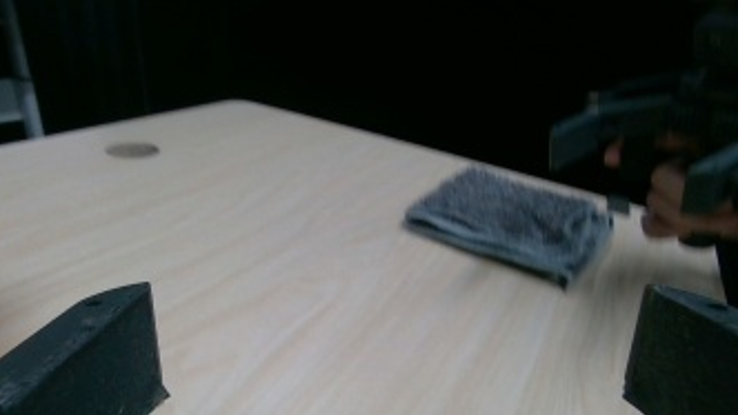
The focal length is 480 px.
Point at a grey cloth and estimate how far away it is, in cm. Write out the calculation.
Pixel: (536, 227)
Edges: (433, 191), (599, 252)
Apparent size = √((599 - 433)² + (252 - 191)²) = 177 px
Actual size ≈ 14.2 cm
Depth = focal length × actual size / apparent size = 480 × 14.2 / 177 = 38.5 cm
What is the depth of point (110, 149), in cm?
47.1
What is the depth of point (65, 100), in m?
1.934
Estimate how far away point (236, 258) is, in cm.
32.5
